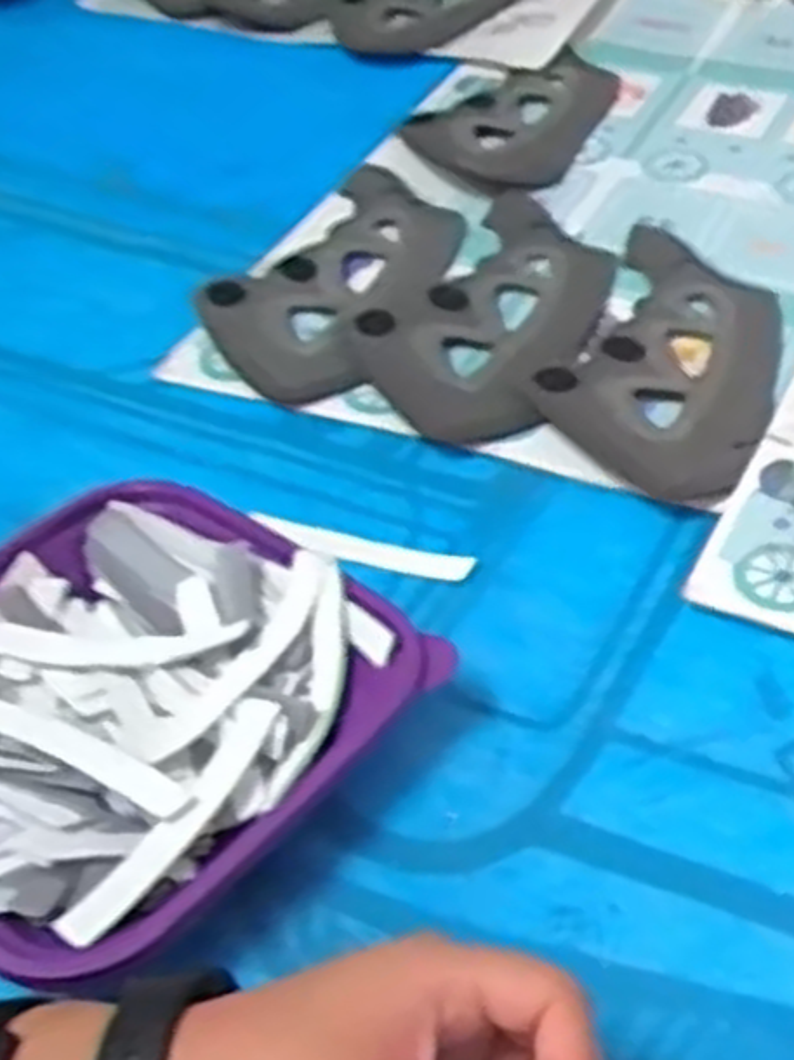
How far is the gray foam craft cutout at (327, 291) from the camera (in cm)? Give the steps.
Edges: (242, 379), (458, 213)
True span ≈ 14.8 cm
Span in pixels = √((458 − 242)² + (379 − 213)²) = 272 px
Focal length ≈ 1340 px
Depth = focal length × true span / span in pixels = 1340 × 14.8 / 272 = 72.9 cm
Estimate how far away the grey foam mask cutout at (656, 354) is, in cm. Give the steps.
Edges: (763, 288), (640, 491)
True span ≈ 11.8 cm
Span in pixels = √((763 − 640)² + (491 − 288)²) = 237 px
Depth = focal length × true span / span in pixels = 1340 × 11.8 / 237 = 66.7 cm
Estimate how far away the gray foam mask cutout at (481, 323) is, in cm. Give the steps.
Edges: (409, 423), (609, 253)
True span ≈ 13.7 cm
Span in pixels = √((609 − 409)² + (423 − 253)²) = 262 px
Depth = focal length × true span / span in pixels = 1340 × 13.7 / 262 = 70.1 cm
